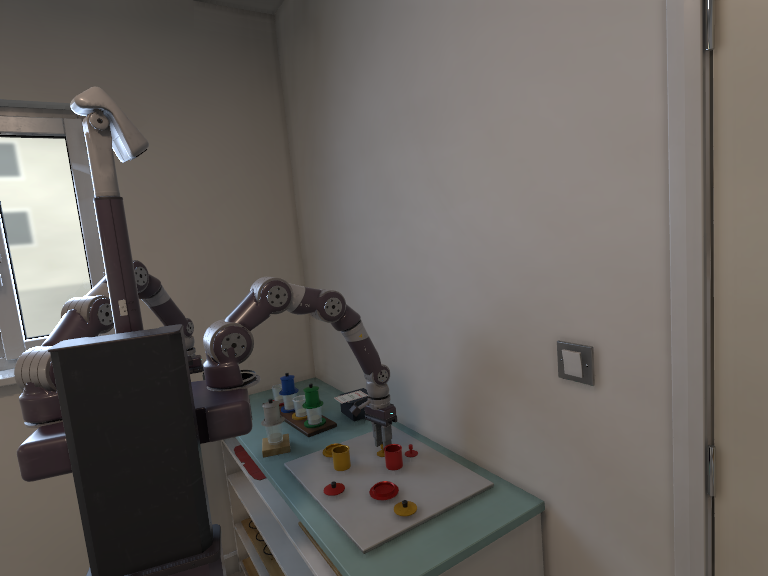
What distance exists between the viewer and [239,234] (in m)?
2.056

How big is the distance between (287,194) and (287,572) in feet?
5.066

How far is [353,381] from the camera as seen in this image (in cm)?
193.7

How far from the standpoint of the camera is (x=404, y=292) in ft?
4.958

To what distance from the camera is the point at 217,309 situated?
2.023 m

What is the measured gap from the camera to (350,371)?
6.390 ft

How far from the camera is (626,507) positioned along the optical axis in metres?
0.937

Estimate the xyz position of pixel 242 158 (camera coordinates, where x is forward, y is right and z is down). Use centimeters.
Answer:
(204.5, -64.0, -58.6)

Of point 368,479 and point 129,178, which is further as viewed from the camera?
point 129,178

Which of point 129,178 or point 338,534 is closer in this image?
point 338,534

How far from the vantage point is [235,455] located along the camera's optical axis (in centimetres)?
185.0

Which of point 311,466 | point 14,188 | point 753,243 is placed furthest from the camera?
point 14,188

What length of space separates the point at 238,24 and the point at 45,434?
5.994 ft

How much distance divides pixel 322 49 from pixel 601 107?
1.241 m

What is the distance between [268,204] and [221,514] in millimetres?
1450

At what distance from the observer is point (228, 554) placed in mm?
2101

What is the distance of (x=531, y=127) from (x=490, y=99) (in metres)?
0.148

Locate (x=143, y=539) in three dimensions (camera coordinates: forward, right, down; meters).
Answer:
(0.875, -0.466, 0.487)

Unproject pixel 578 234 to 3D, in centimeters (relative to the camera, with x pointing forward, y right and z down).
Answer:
(93.9, 40.4, -11.1)

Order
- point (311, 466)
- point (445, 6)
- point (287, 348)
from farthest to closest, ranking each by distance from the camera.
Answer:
point (287, 348), point (311, 466), point (445, 6)

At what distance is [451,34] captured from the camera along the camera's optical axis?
3.806ft

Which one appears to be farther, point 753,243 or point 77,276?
point 77,276

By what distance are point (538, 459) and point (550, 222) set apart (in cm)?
58.3
